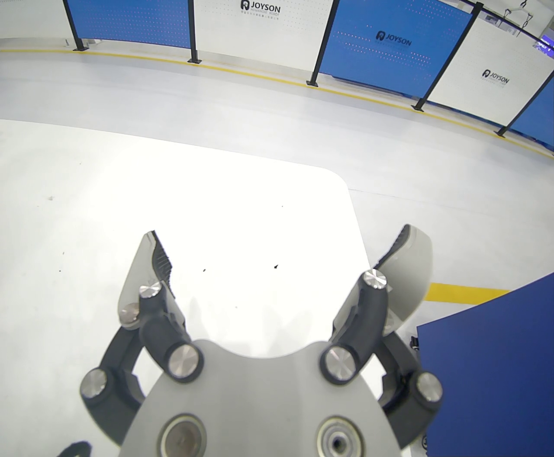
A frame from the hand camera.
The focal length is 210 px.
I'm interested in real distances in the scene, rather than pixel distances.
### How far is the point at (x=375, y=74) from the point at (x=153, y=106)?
Measured point to point, the point at (x=375, y=74) and the point at (x=153, y=106) are 8.1ft apart.

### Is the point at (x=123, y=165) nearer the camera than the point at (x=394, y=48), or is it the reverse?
Of the two, the point at (x=123, y=165) and the point at (x=394, y=48), the one nearest the camera is the point at (x=123, y=165).

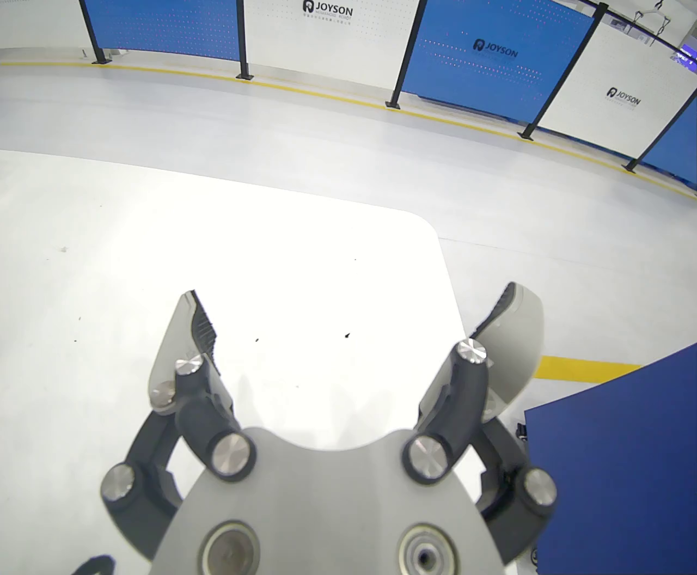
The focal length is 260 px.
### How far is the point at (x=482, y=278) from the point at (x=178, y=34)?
Measured point to point, the point at (x=482, y=278) and the point at (x=178, y=34) are 10.4ft apart.

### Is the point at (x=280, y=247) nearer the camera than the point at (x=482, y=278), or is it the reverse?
Of the two, the point at (x=280, y=247) and the point at (x=482, y=278), the one nearest the camera is the point at (x=280, y=247).

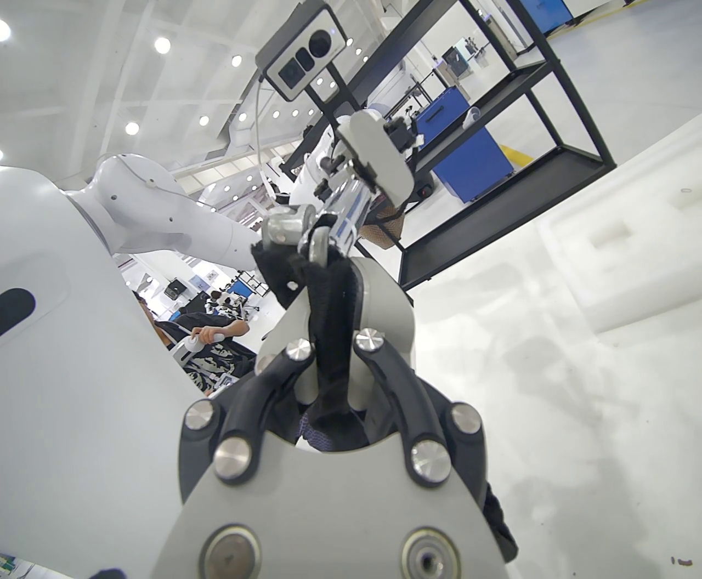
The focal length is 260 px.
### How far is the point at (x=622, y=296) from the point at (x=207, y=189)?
Measured point to point, the point at (x=622, y=296) and the point at (x=207, y=189) are 21.3ft apart.

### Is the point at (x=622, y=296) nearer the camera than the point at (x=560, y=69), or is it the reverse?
Of the two, the point at (x=622, y=296) and the point at (x=560, y=69), the one nearest the camera is the point at (x=622, y=296).

